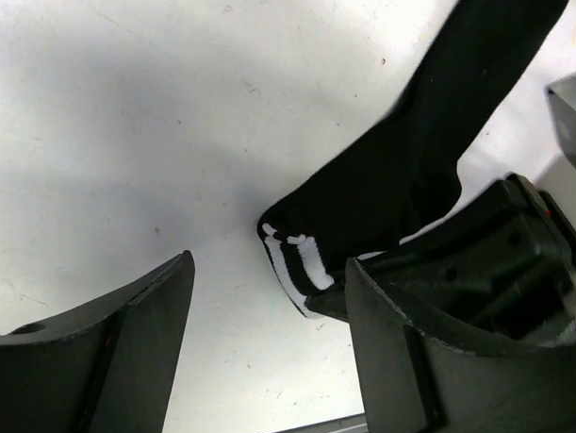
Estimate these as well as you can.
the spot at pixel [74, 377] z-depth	6.6 cm.
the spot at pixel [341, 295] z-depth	21.2 cm.
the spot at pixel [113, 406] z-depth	8.1 cm.
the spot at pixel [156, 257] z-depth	17.7 cm.
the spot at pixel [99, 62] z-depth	13.1 cm.
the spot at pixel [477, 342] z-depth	6.6 cm.
